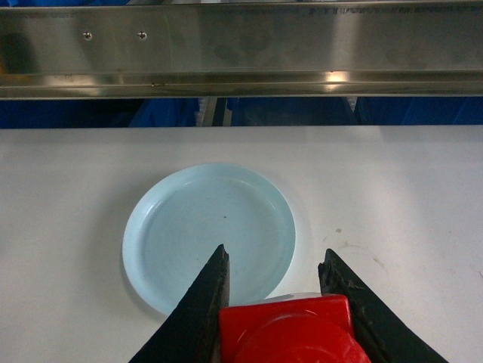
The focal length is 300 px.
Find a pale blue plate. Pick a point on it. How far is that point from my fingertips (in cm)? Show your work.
Where the fingertips would meet: at (273, 254), depth ≈ 10.1 cm
Pale blue plate: at (204, 219), depth ≈ 35.3 cm
Forward = object depth - fingertip depth = 35.3 - 10.1 = 25.2 cm
Right of the fingertips ≈ -5.8 cm
Down from the fingertips ≈ 1.6 cm
Distance = √(forward² + right² + down²) = √(25.2² + (-5.8)² + 1.6²) = 25.9 cm
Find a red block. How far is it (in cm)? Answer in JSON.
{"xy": [290, 333], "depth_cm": 6.3}
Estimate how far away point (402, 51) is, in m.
0.321
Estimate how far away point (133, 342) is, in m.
0.277
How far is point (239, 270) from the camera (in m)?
0.315
